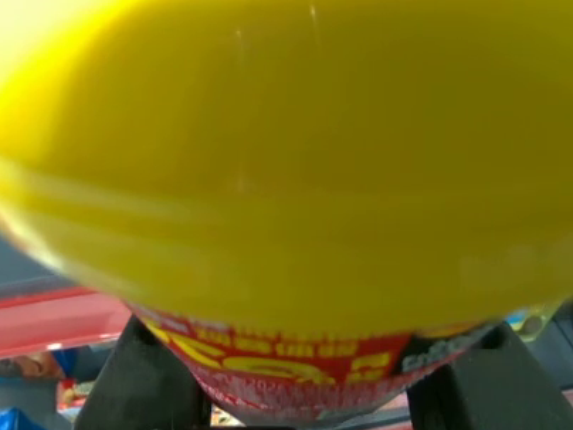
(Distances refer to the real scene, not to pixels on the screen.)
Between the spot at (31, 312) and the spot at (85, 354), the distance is 374 mm.
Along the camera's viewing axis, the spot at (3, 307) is 273 mm out.
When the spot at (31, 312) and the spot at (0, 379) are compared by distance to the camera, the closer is the spot at (31, 312).
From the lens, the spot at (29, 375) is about 625 mm away.
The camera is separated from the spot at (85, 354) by 609 mm.
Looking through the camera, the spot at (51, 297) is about 274 mm away.
